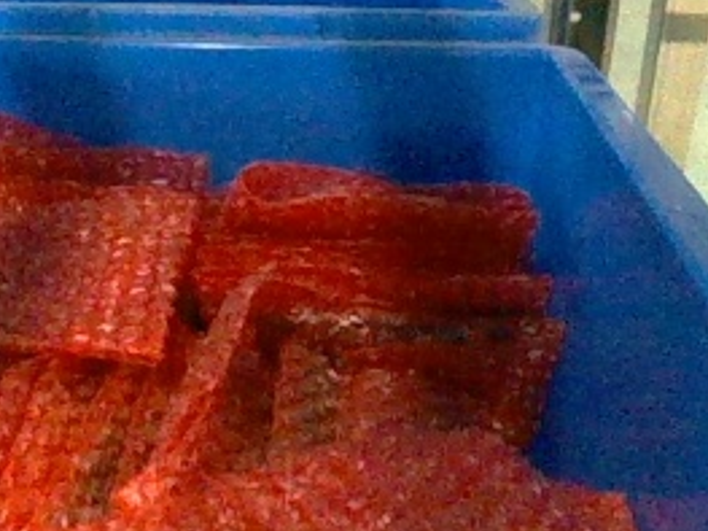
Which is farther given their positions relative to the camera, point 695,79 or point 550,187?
point 695,79

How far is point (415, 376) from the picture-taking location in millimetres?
438

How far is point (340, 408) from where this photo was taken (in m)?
0.400

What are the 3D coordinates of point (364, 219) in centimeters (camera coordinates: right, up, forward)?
(0.4, 1.9, 46.3)

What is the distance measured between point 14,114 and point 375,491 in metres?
0.340

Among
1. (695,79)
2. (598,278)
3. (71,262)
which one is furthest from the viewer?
(695,79)

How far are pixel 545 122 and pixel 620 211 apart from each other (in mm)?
157

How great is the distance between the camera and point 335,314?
0.441 metres

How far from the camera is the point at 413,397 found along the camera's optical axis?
0.422 meters

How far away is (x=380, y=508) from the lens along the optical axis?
283 mm

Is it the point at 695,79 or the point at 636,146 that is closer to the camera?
the point at 636,146

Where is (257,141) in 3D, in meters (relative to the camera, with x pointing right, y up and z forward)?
(-0.050, 0.063, 0.550)

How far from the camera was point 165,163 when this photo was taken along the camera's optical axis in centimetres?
51.4

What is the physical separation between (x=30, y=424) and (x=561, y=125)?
0.258 meters

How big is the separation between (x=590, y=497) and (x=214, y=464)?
11.4cm

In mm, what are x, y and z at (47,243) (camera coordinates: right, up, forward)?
(-129, 9, 448)

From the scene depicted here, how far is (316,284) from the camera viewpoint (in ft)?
1.455

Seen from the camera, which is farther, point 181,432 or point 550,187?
point 550,187

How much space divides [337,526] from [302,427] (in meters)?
0.106

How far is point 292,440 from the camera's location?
372 millimetres

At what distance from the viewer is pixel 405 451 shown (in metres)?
0.311

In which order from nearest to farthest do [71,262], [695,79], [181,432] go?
1. [181,432]
2. [71,262]
3. [695,79]

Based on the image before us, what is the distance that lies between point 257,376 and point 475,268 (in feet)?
0.404
